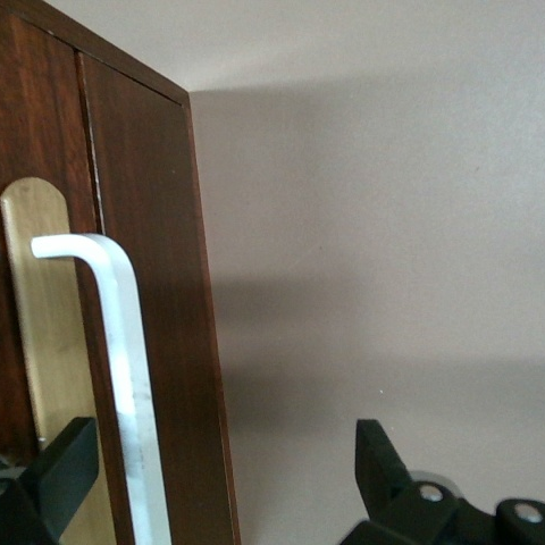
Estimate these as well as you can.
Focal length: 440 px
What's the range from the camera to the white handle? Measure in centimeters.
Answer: 14.5cm
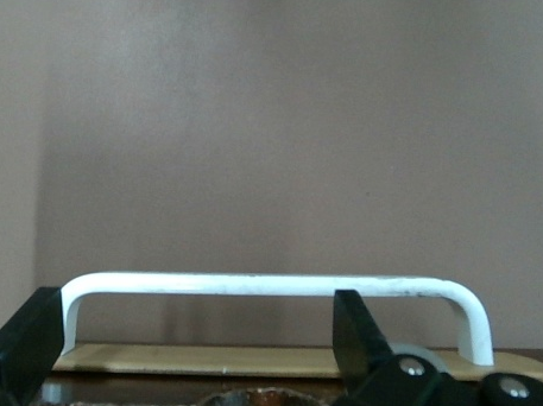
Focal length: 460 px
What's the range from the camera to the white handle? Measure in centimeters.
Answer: 19.6cm
